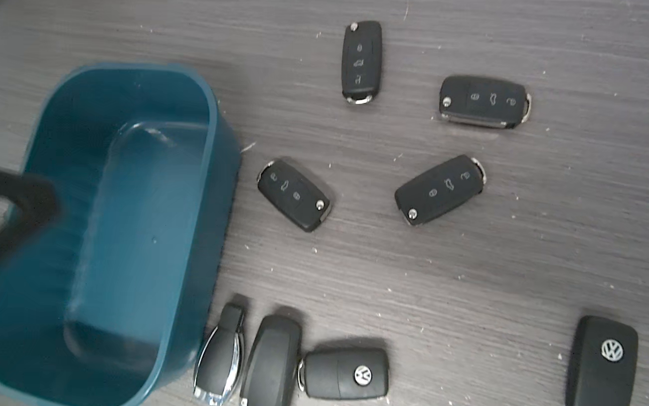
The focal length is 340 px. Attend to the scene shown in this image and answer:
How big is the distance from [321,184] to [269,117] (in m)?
0.082

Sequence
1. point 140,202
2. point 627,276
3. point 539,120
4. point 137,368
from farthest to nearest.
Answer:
point 140,202, point 137,368, point 539,120, point 627,276

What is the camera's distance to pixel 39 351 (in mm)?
273

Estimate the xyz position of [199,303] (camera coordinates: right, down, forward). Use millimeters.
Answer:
(-95, 73, 259)

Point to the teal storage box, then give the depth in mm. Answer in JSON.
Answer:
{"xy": [224, 185], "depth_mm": 279}

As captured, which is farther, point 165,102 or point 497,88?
point 165,102

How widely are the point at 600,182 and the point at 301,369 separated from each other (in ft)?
0.854

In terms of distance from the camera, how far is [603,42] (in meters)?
0.267

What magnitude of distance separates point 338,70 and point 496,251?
0.203m

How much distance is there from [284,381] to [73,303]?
0.699 ft

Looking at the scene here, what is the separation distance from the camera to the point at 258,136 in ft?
1.065

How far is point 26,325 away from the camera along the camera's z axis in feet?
0.913

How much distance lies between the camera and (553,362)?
0.214 metres

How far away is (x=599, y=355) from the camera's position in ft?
0.644

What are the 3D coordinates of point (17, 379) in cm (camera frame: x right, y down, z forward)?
(-21.8, 11.9, 24.2)

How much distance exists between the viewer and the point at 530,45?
282mm

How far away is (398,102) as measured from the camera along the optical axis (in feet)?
0.978

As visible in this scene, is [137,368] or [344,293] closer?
[344,293]
